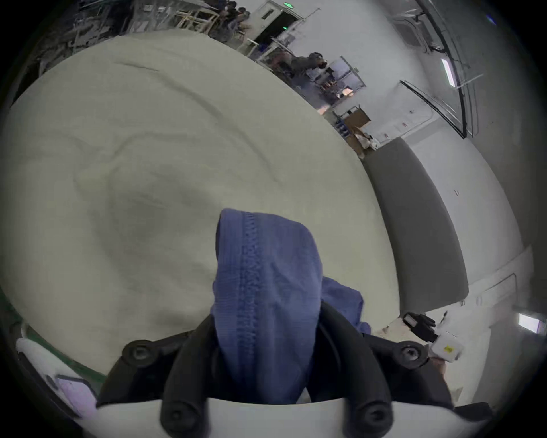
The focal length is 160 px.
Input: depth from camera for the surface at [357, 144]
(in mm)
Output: ~3970 millimeters.
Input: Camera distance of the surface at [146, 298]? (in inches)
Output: ~5.1 inches.
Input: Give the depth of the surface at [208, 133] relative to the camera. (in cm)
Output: ~27.7 centimeters.
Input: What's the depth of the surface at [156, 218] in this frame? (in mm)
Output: ~171 millimeters.
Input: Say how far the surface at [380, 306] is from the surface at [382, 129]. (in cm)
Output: ~895.6 centimeters.
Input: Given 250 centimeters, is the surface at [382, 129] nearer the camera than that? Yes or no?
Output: No.
